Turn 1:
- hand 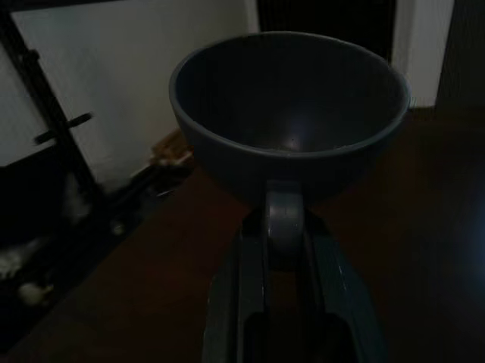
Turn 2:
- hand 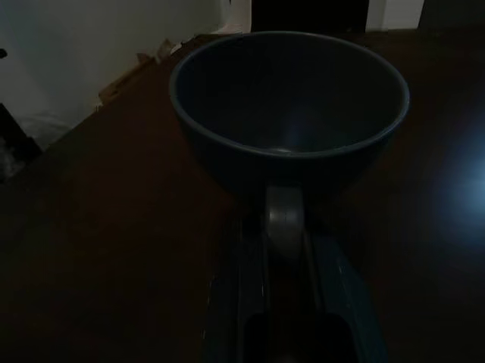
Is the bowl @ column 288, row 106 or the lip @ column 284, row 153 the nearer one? lip
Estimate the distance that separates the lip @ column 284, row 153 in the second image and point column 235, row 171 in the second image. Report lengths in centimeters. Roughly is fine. 2
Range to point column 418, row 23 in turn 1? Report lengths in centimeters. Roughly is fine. 118
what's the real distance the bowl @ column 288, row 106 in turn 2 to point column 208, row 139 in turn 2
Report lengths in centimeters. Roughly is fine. 9
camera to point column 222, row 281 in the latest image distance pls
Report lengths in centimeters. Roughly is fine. 7
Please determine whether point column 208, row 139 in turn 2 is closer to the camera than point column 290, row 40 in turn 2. Yes.
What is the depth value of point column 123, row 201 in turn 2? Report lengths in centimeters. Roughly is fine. 21
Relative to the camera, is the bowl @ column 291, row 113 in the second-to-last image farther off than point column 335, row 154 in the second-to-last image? Yes.
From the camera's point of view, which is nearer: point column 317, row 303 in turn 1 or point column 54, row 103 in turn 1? point column 317, row 303 in turn 1
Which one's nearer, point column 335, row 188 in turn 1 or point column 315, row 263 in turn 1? point column 315, row 263 in turn 1
